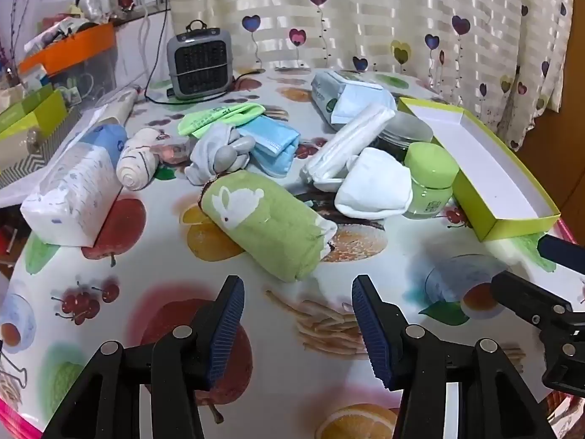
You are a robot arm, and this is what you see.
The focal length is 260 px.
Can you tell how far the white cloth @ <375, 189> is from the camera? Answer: 20.2 cm.
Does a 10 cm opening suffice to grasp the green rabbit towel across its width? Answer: Yes.
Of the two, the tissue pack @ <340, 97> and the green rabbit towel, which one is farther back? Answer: The tissue pack.
